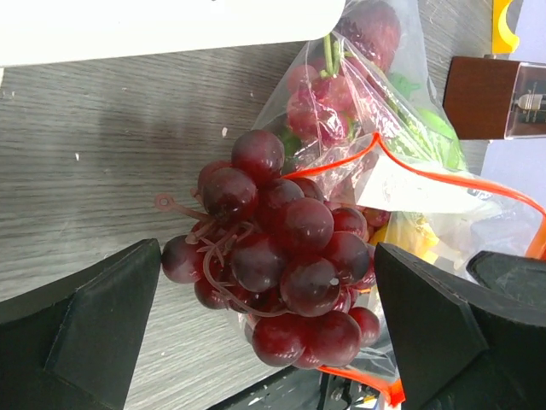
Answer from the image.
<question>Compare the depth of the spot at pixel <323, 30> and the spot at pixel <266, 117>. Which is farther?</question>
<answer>The spot at pixel <266, 117>.</answer>
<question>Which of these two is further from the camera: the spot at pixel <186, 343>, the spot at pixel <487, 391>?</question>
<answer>The spot at pixel <186, 343>.</answer>
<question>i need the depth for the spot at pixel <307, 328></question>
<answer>14.2 centimeters.</answer>
